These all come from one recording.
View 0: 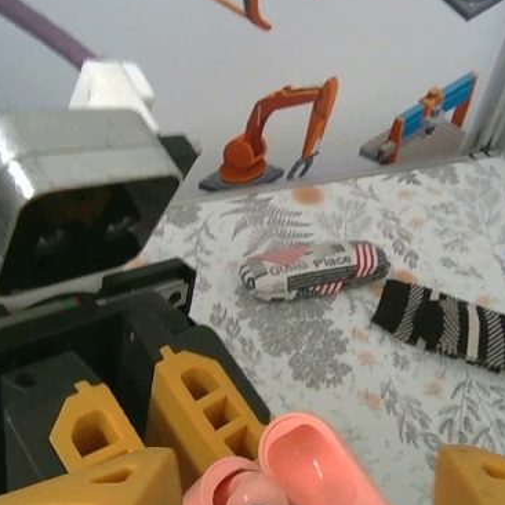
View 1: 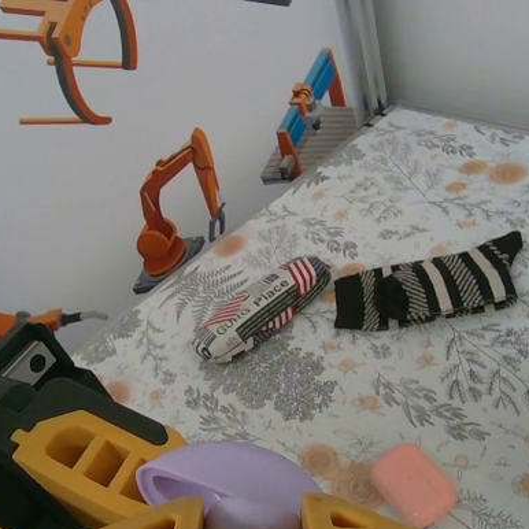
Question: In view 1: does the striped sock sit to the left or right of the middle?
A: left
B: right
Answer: B: right

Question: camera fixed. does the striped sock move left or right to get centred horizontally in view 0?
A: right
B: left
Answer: B: left

